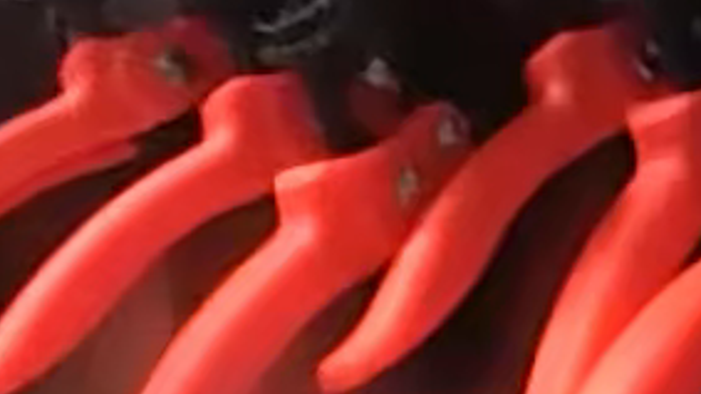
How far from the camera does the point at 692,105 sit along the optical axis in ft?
1.093

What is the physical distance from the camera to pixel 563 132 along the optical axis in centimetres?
34.7

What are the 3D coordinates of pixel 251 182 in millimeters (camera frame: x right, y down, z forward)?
(-21, -3, 348)

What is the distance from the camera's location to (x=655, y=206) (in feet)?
1.079

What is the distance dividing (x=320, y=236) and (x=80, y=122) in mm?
66

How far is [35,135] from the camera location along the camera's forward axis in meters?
0.358

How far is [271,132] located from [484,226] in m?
0.052

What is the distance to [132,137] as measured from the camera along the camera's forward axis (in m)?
0.369

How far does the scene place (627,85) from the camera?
35.6 cm

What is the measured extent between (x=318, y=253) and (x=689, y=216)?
7.5cm

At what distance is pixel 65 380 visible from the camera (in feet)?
1.204

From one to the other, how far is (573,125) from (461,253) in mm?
42

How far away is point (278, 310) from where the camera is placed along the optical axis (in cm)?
32.7

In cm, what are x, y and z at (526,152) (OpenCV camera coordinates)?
(3.7, -0.9, 34.1)

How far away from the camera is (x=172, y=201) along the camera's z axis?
342 millimetres

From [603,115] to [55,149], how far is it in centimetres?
11.8

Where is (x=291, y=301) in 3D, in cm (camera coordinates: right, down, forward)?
(-1.2, 2.1, 32.8)

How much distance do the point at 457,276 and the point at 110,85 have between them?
93 mm
